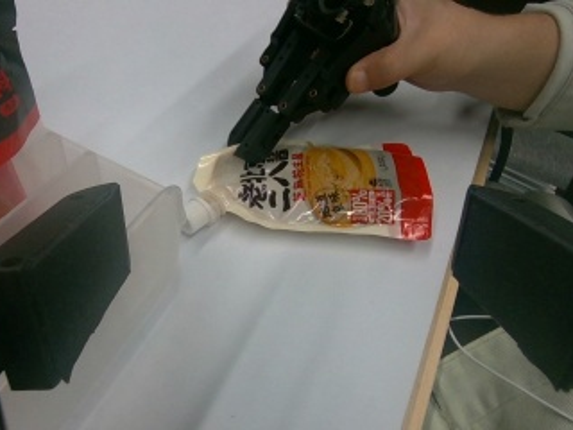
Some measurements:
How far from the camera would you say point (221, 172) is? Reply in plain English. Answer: Seen from the camera, point (221, 172) lies at a depth of 267 millimeters.
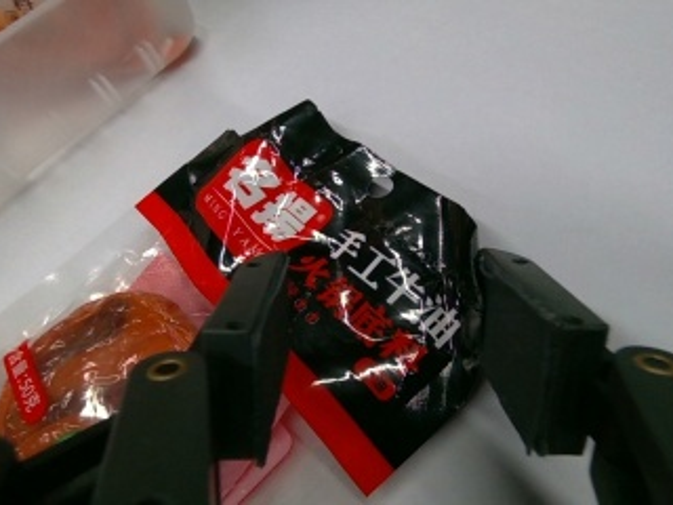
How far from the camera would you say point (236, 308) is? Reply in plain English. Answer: Seen from the camera, point (236, 308) lies at a depth of 77 millimeters.
